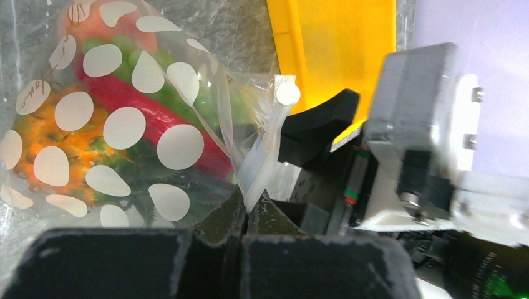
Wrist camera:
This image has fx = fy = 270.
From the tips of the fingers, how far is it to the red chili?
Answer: 114 millimetres
